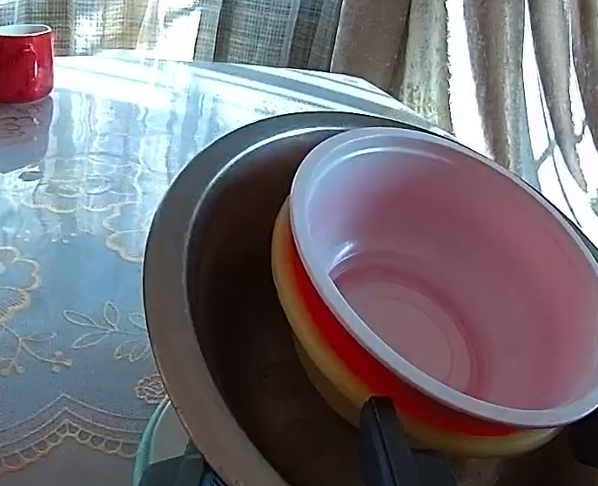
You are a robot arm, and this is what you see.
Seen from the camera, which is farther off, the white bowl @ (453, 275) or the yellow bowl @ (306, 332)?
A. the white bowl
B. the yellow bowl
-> A.
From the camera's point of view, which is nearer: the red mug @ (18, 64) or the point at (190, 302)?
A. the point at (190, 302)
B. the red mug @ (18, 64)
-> A.
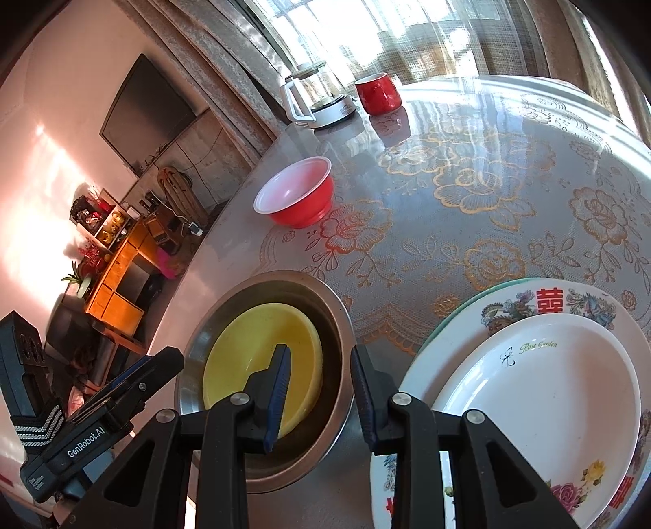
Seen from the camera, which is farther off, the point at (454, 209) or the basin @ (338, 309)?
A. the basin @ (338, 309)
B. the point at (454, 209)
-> B.
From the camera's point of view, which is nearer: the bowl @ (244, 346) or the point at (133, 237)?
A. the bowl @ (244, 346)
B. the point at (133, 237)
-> A.
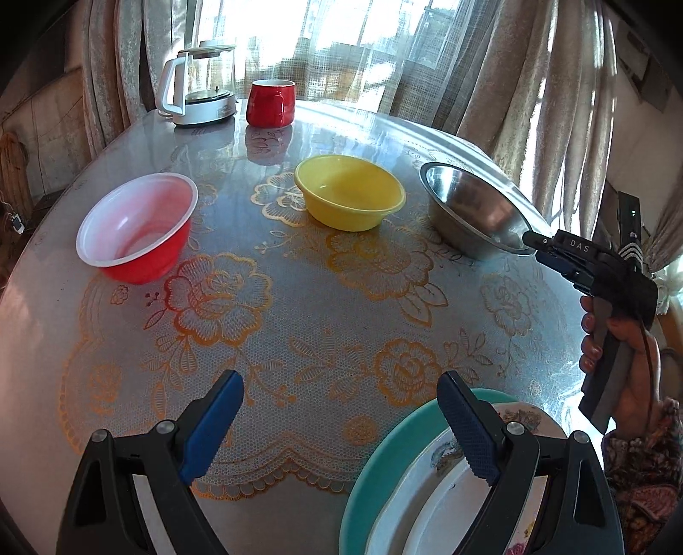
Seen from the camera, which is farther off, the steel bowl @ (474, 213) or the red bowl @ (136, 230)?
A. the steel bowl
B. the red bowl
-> A.
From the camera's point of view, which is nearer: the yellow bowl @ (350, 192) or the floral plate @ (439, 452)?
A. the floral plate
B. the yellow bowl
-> A.
